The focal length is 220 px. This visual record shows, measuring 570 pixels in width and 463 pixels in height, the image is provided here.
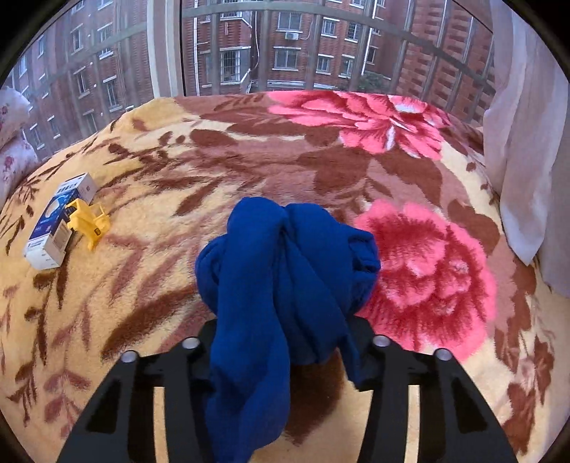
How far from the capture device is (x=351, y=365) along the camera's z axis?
0.076m

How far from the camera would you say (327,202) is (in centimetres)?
19.3

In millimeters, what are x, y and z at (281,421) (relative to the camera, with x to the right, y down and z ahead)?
(-2, 72, 69)

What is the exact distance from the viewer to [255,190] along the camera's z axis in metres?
0.195

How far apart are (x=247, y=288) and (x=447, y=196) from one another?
0.918 feet

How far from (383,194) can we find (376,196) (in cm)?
1.1

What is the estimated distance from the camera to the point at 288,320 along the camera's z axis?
0.279 ft

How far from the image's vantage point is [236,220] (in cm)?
8.9

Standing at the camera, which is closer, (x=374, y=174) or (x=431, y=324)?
(x=431, y=324)

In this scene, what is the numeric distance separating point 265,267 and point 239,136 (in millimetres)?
231

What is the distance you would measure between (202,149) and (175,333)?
0.207 metres

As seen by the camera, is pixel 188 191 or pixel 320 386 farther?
pixel 188 191

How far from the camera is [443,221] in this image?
0.196 metres

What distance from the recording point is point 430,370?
6.1cm

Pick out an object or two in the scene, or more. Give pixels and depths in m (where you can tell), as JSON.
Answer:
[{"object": "box", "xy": [57, 224]}, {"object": "pale curtain", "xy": [527, 150]}, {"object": "blanket", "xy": [178, 185], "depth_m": 0.193}, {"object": "crumpled blue cloth", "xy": [285, 270], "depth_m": 0.089}]

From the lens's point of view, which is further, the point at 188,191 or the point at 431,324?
the point at 188,191

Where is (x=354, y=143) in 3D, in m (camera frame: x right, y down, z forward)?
(0.089, -0.139, 0.259)

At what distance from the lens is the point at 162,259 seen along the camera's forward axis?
0.146 metres
